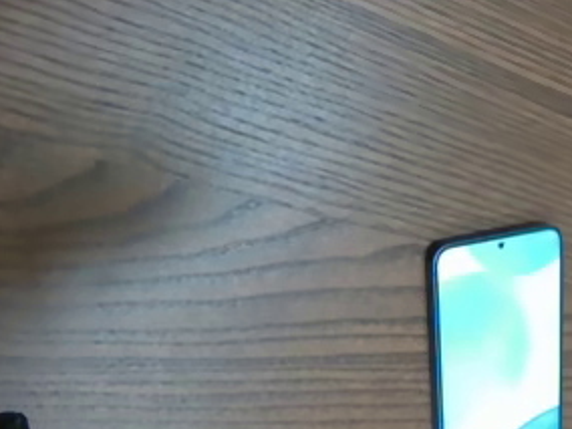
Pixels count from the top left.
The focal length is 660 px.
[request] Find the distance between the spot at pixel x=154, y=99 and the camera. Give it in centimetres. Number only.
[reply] 25.7
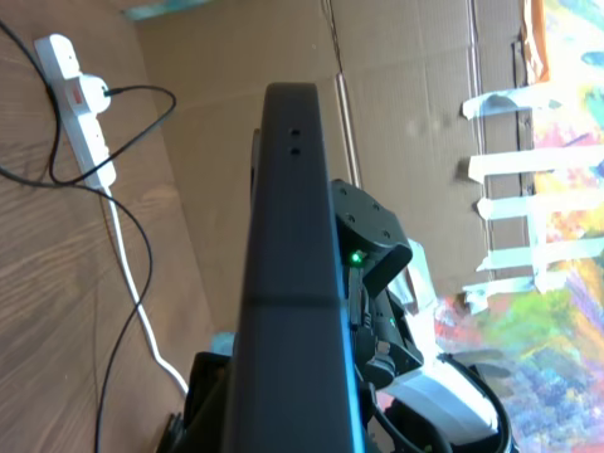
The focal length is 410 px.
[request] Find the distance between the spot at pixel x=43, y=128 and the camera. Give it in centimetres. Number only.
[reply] 47.5
